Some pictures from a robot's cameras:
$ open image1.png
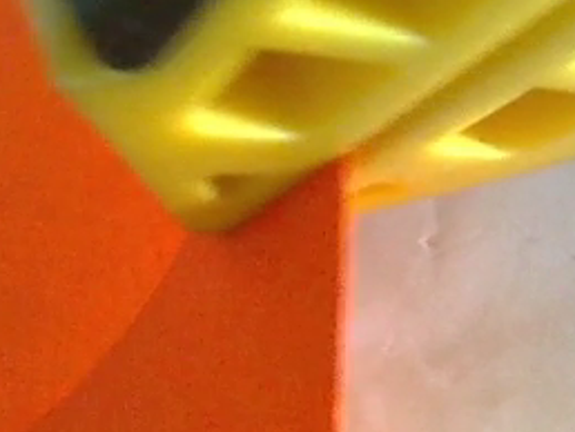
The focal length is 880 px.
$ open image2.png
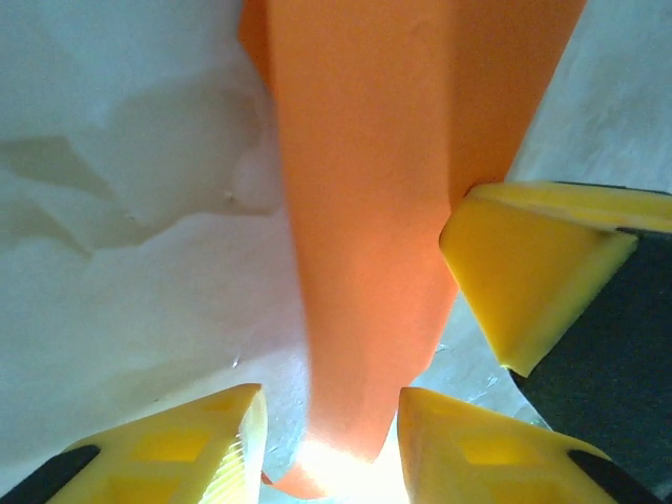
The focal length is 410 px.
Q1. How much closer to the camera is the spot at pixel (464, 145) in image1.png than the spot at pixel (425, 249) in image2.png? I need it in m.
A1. 0.055 metres

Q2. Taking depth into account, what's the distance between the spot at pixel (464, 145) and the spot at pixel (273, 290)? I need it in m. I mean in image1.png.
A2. 0.019 metres

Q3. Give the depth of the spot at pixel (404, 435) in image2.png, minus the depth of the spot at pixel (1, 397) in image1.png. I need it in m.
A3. -0.035 metres

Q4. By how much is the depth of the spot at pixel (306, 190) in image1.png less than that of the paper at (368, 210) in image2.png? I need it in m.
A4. 0.034 metres

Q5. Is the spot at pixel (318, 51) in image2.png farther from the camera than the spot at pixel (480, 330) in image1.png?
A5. No

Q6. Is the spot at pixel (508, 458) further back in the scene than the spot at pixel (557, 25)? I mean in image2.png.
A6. No

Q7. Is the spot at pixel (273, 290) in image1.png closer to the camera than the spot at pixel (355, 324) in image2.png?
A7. Yes

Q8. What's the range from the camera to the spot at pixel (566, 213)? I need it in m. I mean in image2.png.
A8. 0.081 metres

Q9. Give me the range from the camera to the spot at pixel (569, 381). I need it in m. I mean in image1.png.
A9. 0.115 metres

